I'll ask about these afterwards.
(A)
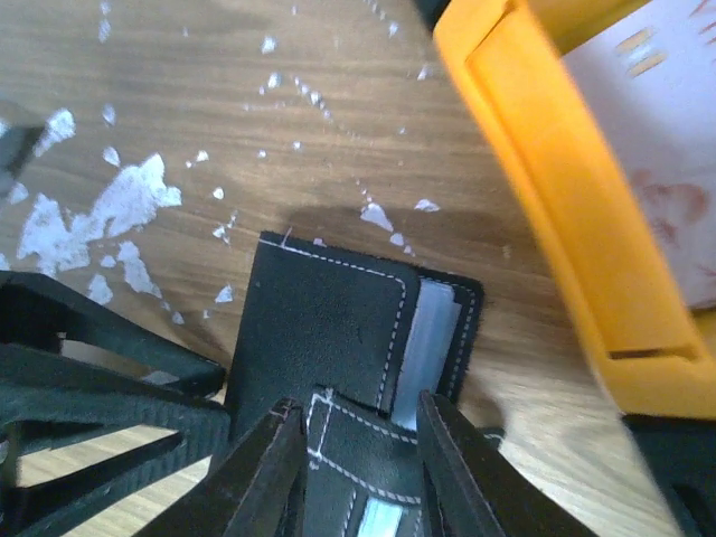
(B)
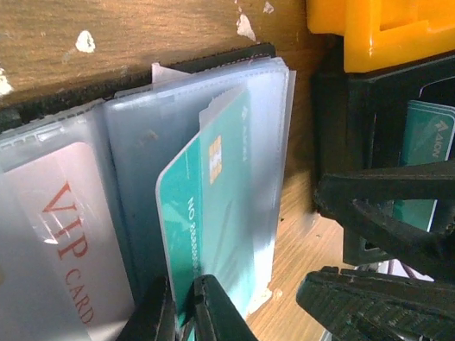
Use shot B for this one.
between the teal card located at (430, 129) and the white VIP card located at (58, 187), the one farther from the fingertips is the teal card.
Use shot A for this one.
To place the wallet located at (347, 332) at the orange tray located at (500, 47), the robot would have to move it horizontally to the right in the image.
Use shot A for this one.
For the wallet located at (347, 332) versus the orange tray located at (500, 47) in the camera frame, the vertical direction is down.
